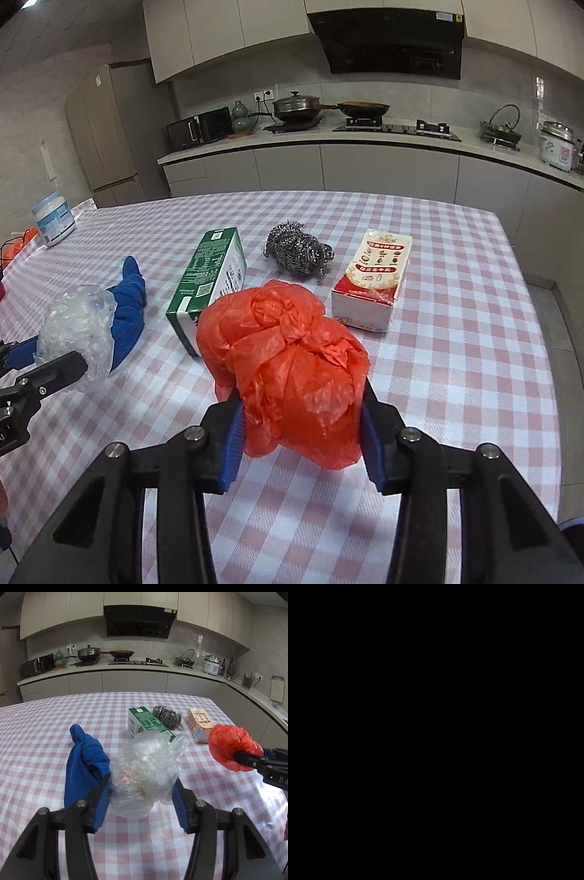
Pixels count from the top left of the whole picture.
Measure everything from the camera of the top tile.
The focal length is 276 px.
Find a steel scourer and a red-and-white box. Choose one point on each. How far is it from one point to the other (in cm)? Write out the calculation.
Steel scourer: at (297, 252), depth ≈ 26.8 cm
Red-and-white box: at (372, 279), depth ≈ 22.0 cm
Difference in the image plane ≈ 6.9 cm
Depth difference = 26.8 − 22.0 = 4.8 cm
Straight-line distance = √(difference in the image plane² + depth difference²) = √(6.9² + 4.8²) = 8.4 cm
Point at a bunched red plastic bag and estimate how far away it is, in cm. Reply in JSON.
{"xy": [288, 360], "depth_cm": 9.6}
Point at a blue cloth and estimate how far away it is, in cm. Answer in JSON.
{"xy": [129, 305], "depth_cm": 24.8}
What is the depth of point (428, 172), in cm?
122.4
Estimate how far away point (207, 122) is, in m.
1.609
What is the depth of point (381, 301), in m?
0.201
